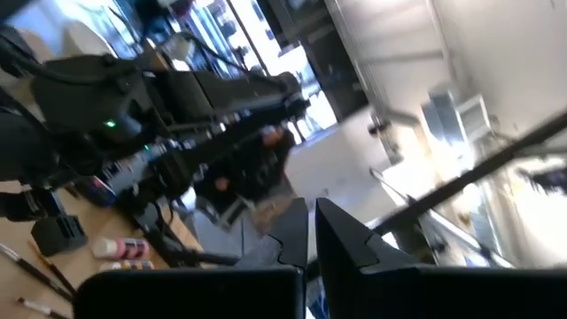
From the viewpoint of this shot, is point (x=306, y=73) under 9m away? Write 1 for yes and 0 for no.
1
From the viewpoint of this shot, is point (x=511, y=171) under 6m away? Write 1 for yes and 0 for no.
1
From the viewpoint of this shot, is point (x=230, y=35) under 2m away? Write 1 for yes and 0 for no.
0
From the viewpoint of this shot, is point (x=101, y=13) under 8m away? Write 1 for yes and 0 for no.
1
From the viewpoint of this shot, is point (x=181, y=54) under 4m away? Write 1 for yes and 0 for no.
1
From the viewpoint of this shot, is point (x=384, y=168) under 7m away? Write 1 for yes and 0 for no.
1
